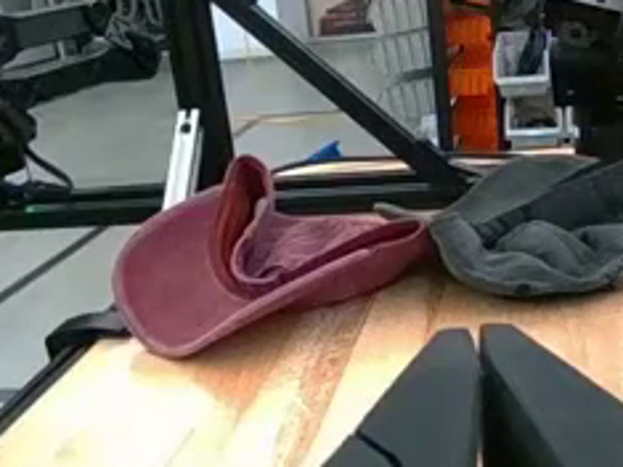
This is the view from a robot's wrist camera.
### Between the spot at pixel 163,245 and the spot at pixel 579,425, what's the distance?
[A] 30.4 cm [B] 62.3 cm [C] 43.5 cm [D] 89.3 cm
B

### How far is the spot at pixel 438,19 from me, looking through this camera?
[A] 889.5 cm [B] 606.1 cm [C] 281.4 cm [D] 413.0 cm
C

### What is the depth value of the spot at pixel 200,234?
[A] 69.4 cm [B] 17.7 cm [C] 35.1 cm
A

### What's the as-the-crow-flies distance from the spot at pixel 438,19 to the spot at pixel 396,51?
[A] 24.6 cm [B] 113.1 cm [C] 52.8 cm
A

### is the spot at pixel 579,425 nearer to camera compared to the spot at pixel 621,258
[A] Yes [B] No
A

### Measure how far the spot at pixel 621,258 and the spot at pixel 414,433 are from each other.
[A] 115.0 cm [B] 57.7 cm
B

